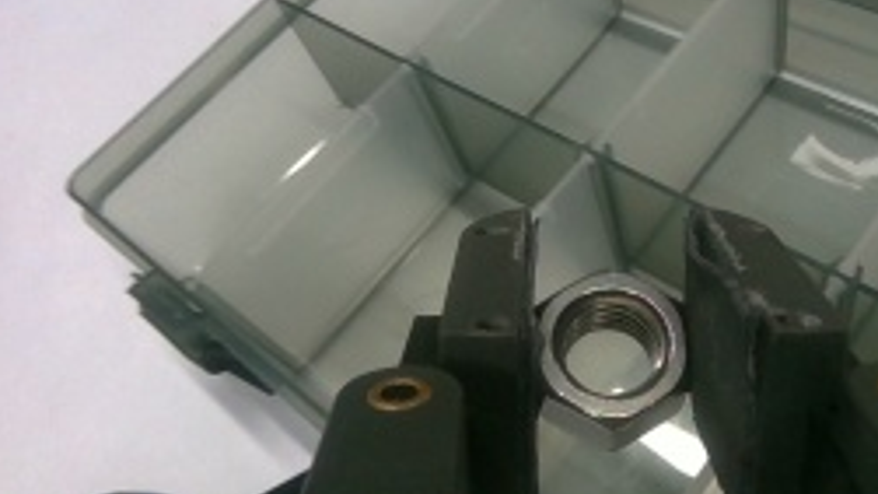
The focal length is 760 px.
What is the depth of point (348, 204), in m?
0.162
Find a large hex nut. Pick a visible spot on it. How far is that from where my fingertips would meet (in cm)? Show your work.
Where the fingertips would meet: pixel (615, 338), depth: about 11.2 cm
Large hex nut: pixel (610, 303), depth: about 10.1 cm
Forward = object depth - fingertip depth = 10.1 - 11.2 = -1.1 cm
Right of the fingertips: about -0.2 cm
Down from the fingertips: about -0.5 cm
Straight-line distance = sqrt(forward^2 + right^2 + down^2) = sqrt((-1.1)^2 + (-0.2)^2 + (-0.5)^2) = 1.2 cm
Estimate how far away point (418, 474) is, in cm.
6.3
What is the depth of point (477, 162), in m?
0.181
